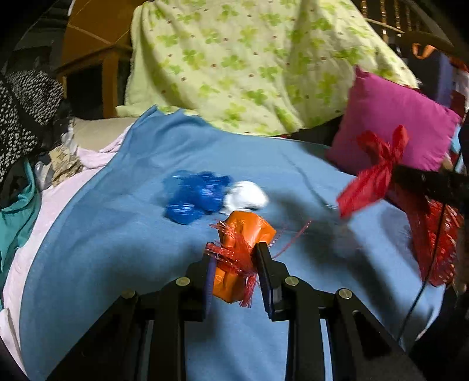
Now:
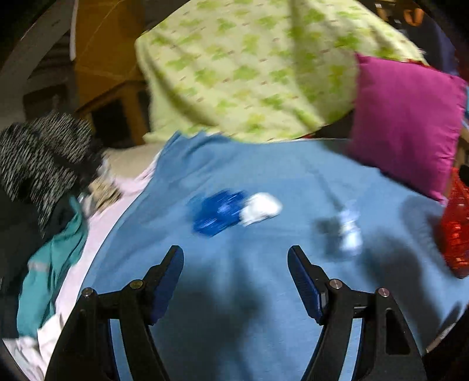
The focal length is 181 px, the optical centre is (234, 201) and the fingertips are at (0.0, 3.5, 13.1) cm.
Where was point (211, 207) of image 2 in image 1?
[190, 190]
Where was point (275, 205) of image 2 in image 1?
[262, 197]
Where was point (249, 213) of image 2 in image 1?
[232, 202]
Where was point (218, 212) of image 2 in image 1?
[199, 196]
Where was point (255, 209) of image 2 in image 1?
[239, 198]
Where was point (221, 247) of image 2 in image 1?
[198, 239]
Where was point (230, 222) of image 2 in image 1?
[208, 210]
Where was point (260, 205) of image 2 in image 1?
[245, 194]
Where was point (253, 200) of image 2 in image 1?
[237, 188]
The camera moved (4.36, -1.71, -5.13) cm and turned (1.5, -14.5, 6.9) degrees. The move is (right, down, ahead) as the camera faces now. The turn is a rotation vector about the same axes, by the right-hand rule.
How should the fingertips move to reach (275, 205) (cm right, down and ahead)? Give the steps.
Same point in image 1: (262, 197)
Lens distortion: small
Corrected for the turn = (262, 197) rotated by (-1.5, 14.5, -6.9) degrees = (311, 195)
Shift in x = 311 - 275 = 36 px
Pixels from centre = 311 - 234 = 77 px
Depth = (focal length · move right - pixels from centre · move ahead) / shift = (181 · 4.36 - 77 · (-5.13)) / 36 = (789.16 - (-395.01)) / 36 = 1184.17 / 36 = 32.9 cm
Right of the camera ≈ 7.6 cm
Down from the camera ≈ 0.8 cm
From the fingertips = (right, down, depth) - fingertips = (7.6, 0.8, 32.9) - (0.0, 3.5, 13.1) = (7.6, -2.7, 19.8) cm
Would the fingertips close on that exact spot? no
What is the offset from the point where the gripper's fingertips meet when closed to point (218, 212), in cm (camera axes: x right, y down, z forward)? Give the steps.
Same point in image 1: (199, 196)
Lens distortion: small
Corrected for the turn = (199, 196) rotated by (-1.5, 14.5, -6.9) degrees = (245, 202)
Shift in x = 245 - 218 = 27 px
Pixels from centre = 245 - 234 = 11 px
Depth = (focal length · move right - pixels from centre · move ahead) / shift = (181 · 4.36 - 11 · (-5.13)) / 27 = (789.16 - (-56.43)) / 27 = 845.59 / 27 = 31.3 cm
Right of the camera = (x - centre x) · depth / focal length = (218 - 234) · 31.3 / 181 = -2.8 cm
Down from the camera = (y - centre y) · depth / focal length = (212 - 201) · 31.3 / 181 = 1.9 cm
From the fingertips = (right, down, depth) - fingertips = (-2.8, 1.9, 31.3) - (0.0, 3.5, 13.1) = (-2.8, -1.6, 18.2) cm
Would the fingertips close on that exact spot? no
